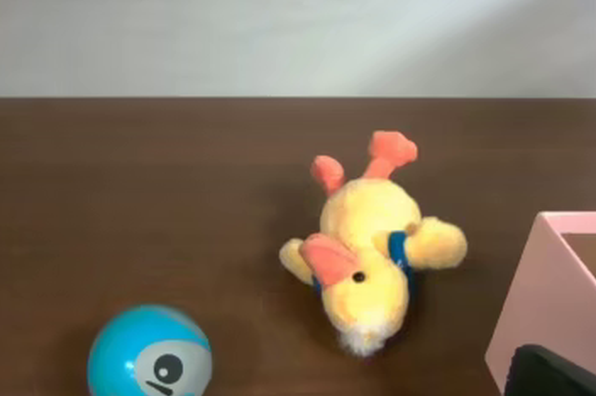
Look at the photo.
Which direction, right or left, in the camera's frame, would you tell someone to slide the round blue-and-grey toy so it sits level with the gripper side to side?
Right

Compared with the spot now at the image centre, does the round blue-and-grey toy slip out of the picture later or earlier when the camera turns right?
Earlier

